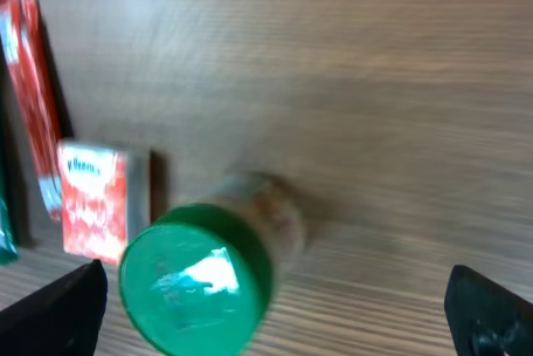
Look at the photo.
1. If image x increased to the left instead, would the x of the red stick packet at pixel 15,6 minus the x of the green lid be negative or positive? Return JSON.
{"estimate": "positive"}
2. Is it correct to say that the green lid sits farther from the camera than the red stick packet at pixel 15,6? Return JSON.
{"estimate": "no"}
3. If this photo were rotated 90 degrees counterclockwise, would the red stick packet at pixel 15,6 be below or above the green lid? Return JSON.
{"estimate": "below"}
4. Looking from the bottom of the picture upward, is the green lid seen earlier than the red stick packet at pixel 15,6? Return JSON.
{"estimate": "yes"}
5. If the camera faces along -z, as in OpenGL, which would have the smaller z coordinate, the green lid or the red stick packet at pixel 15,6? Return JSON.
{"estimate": "the red stick packet"}
